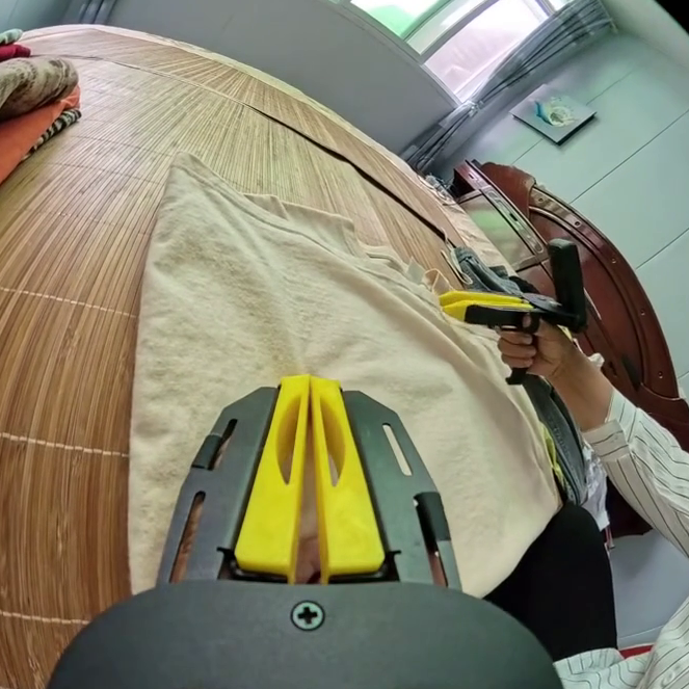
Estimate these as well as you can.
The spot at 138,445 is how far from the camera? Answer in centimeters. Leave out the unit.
9.4
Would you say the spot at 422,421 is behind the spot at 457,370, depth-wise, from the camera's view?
no
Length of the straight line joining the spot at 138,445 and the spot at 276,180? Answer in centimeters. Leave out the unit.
36.5
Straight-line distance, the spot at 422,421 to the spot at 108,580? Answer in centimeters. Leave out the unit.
24.9
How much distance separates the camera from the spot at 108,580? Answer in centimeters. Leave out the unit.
6.2
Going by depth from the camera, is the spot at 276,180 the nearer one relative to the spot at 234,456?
no
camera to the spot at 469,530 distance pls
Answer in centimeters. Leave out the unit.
21.2
